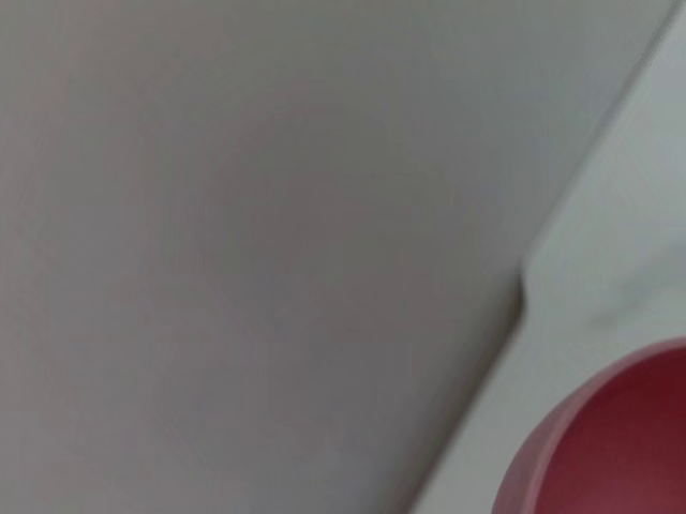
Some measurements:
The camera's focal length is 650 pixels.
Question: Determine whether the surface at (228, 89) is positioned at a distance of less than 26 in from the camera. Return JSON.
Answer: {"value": true}

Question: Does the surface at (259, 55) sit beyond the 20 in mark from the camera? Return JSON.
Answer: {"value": false}

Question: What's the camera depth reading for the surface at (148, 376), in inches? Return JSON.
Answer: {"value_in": 11.8}

